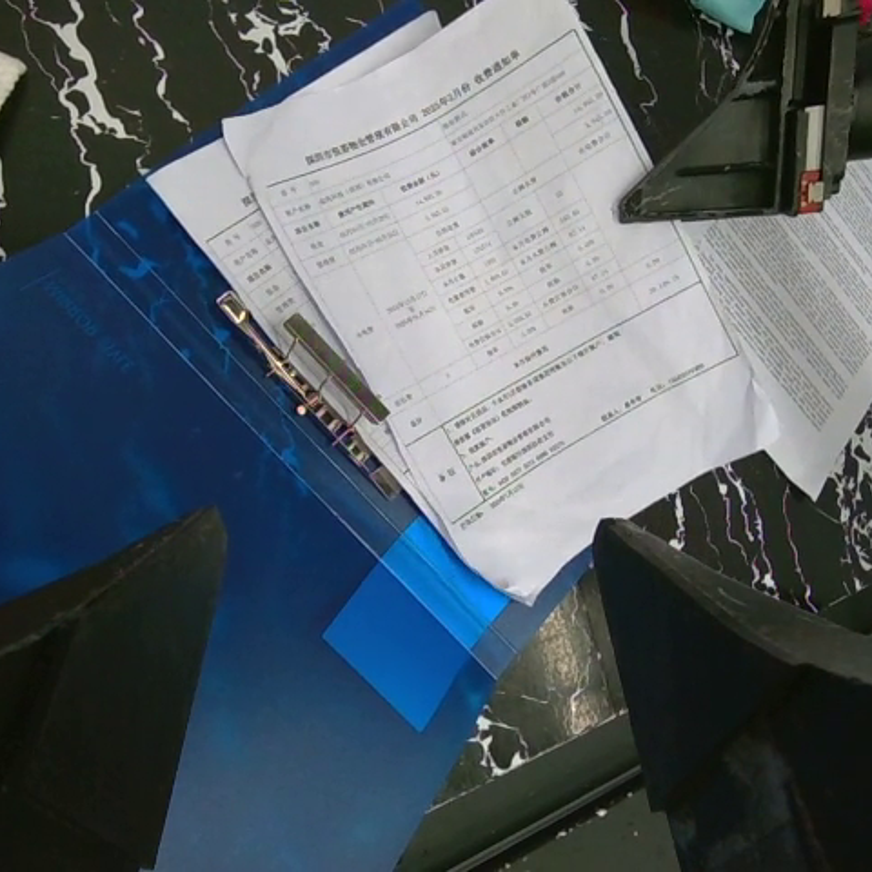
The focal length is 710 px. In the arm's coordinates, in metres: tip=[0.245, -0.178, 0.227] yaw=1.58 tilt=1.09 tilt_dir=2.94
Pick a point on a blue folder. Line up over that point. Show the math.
Blue folder: pixel (20, 455)
Going straight down, the gripper lands at: (253, 554)
Error right in the image ≈ -0.105 m
Error up in the image ≈ 0.041 m
Image right, in the arm's axes = (cos(yaw), sin(yaw)) = (cos(1.58), sin(1.58)) = (-0.009, 1.000)
Image up, in the arm's axes = (-sin(yaw), cos(yaw)) = (-1.000, -0.009)
Move = error right · image right + error up · image up = -0.105 · (-0.009, 1.000) + 0.041 · (-1.000, -0.009) = (-0.040, -0.105) m
Target = tip + move = (0.245, -0.178) + (-0.040, -0.105) = (0.205, -0.283) m
Distance to move = √((-0.040)² + (-0.105)²) = 0.112 m
Lined up already (within 0.02 m)? 0.112 ≥ 0.02, so no
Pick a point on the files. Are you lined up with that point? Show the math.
Files: pixel (511, 309)
Going straight down, the gripper lands at: (253, 554)
Error right in the image ≈ 0.141 m
Error up in the image ≈ 0.146 m
Image right, in the arm's axes = (cos(yaw), sin(yaw)) = (cos(1.58), sin(1.58)) = (-0.009, 1.000)
Image up, in the arm's axes = (-sin(yaw), cos(yaw)) = (-1.000, -0.009)
Move = error right · image right + error up · image up = 0.141 · (-0.009, 1.000) + 0.146 · (-1.000, -0.009) = (-0.147, 0.140) m
Target = tip + move = (0.245, -0.178) + (-0.147, 0.140) = (0.098, -0.038) m
Distance to move = √((-0.147)² + 0.140²) = 0.203 m
Lined up (within 0.02 m)? 0.203 ≥ 0.02, so no
